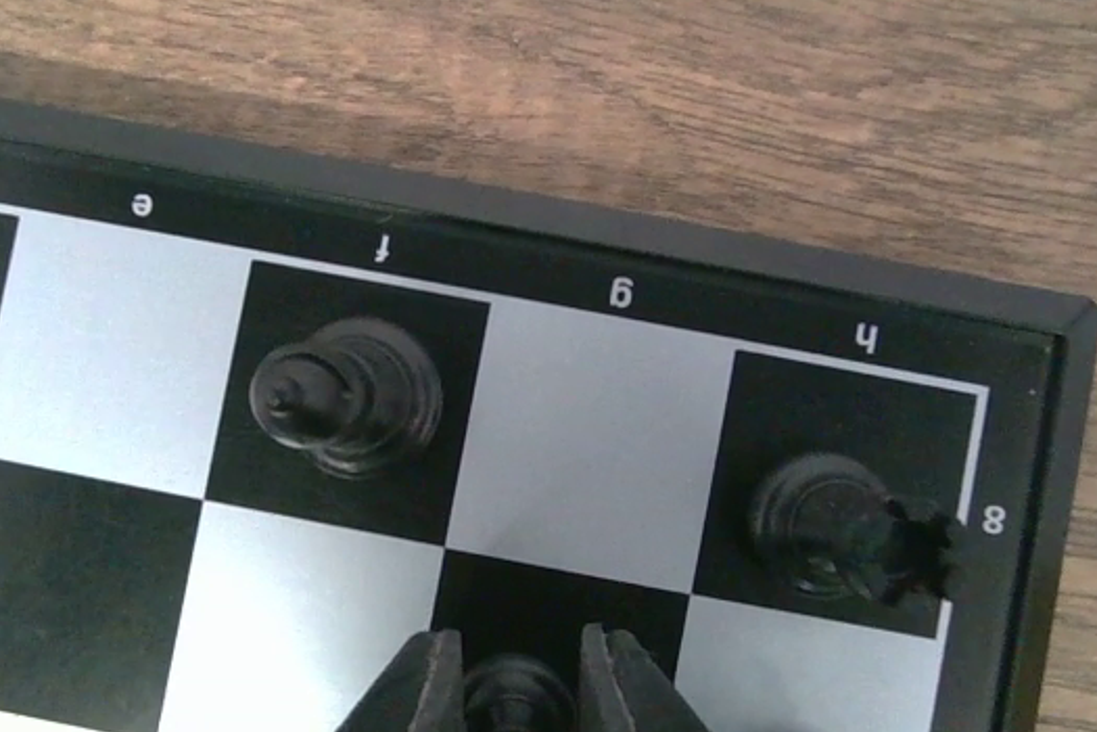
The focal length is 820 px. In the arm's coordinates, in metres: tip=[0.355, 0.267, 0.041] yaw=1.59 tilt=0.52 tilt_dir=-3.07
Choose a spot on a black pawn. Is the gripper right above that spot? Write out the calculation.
Black pawn: pixel (517, 701)
Spot straight below the gripper: (519, 681)
Gap right in the image ≈ 0.000 m
Gap up in the image ≈ -0.002 m
Image right, in the arm's axes = (cos(yaw), sin(yaw)) = (cos(1.59), sin(1.59)) = (-0.019, 1.000)
Image up, in the arm's axes = (-sin(yaw), cos(yaw)) = (-1.000, -0.019)
Move = gap right * image right + gap up * image up = 0.000 * (-0.019, 1.000) + (-0.002) * (-1.000, -0.019) = (0.002, 0.000) m
Goal = tip + move = (0.355, 0.267) + (0.002, 0.000) = (0.357, 0.267) m
Distance to move = sqrt(0.002^2 + 0.000^2) = 0.002 m
Lined up (within 0.02 m)? 0.002 < 0.02, so yes
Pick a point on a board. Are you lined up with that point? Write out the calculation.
Board: pixel (118, 607)
Spot straight below the gripper: (519, 681)
Gap right in the image ≈ -0.052 m
Gap up in the image ≈ 0.007 m
Image right, in the arm's axes = (cos(yaw), sin(yaw)) = (cos(1.59), sin(1.59)) = (-0.019, 1.000)
Image up, in the arm's axes = (-sin(yaw), cos(yaw)) = (-1.000, -0.019)
Move = gap right * image right + gap up * image up = -0.052 * (-0.019, 1.000) + 0.007 * (-1.000, -0.019) = (-0.006, -0.052) m
Goal = tip + move = (0.355, 0.267) + (-0.006, -0.052) = (0.349, 0.215) m
Distance to move = sqrt((-0.006)^2 + (-0.052)^2) = 0.052 m
Lined up (within 0.02 m)? 0.052 >= 0.02, so no
